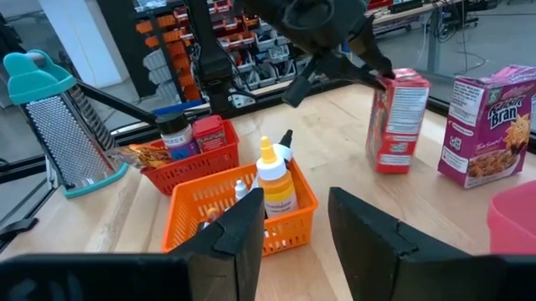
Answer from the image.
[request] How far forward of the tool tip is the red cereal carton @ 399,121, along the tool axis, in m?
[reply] 0.210 metres in the pointing direction.
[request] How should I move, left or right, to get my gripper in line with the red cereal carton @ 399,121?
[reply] Confirmed: right.
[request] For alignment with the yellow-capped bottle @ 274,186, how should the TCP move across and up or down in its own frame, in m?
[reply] It's 0.007 metres left and 0.067 metres down in the gripper's frame.
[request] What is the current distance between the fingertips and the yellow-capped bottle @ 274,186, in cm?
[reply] 15.4 centimetres, roughly.
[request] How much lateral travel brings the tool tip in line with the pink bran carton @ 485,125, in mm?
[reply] My estimate is 203 millimetres right.
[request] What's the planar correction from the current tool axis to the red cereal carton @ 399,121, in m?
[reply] The in-plane displacement from the gripper axis to the red cereal carton @ 399,121 amounts to 0.139 metres right and 0.021 metres down.
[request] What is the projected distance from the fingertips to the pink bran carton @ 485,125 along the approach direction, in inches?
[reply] That'd be 6.4 inches.
